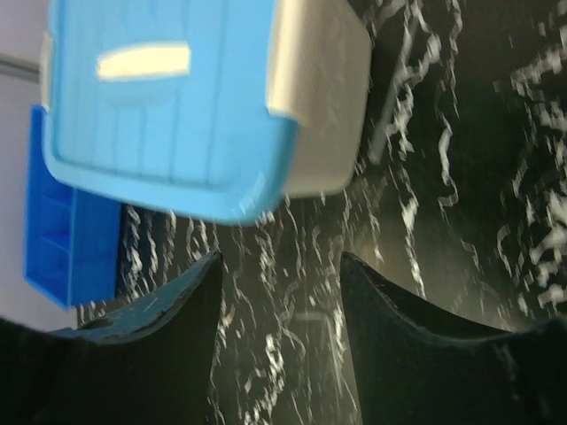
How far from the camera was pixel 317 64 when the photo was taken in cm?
22.6

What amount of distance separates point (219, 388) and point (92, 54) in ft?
1.512

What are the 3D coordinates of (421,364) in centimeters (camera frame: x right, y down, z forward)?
(2.4, 2.7, 6.2)

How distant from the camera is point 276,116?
21.5cm

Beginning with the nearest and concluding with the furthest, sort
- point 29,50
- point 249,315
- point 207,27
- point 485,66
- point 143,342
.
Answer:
point 143,342
point 207,27
point 485,66
point 249,315
point 29,50

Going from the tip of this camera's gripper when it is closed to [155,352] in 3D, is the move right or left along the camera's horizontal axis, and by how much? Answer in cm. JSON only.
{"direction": "left", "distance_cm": 2.5}

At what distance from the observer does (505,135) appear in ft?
0.996

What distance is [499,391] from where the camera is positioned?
0.149ft

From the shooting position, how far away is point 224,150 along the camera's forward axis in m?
0.244

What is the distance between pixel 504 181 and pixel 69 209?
0.773 meters

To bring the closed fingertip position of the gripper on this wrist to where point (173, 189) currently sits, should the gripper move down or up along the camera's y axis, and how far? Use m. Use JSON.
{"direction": "up", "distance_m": 0.040}

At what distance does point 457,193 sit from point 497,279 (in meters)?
0.085

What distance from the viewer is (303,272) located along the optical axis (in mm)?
425

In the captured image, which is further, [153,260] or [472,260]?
[153,260]

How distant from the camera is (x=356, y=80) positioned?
1.073ft

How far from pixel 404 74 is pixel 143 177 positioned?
27.1cm

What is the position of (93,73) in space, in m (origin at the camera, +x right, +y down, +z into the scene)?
(-0.193, -0.143, 0.342)

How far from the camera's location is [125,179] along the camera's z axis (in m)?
0.308

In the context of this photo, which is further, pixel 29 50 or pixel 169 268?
pixel 29 50

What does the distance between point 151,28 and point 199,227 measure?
0.964 feet

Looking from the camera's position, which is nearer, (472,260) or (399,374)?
(399,374)

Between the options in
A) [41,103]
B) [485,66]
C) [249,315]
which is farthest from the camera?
[41,103]

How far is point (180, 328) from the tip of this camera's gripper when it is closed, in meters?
0.068

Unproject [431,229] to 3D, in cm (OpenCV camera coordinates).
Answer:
(14.2, 1.3, 34.1)

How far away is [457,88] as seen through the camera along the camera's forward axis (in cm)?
32.3

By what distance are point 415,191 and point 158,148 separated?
0.245 m

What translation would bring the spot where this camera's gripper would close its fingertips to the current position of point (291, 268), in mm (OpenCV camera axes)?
(7, 46, 286)
